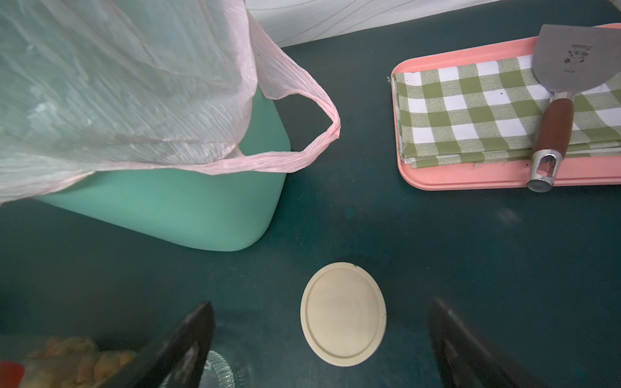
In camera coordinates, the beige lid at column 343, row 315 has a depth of 20.3 centimeters.
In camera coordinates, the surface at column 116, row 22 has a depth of 10.2 centimeters.
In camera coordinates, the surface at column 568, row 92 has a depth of 24.1 centimeters.
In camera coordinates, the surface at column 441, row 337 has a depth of 8.5 centimeters.
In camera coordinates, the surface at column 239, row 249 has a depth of 27.5 centimeters.
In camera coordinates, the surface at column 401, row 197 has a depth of 25.9 centimeters.
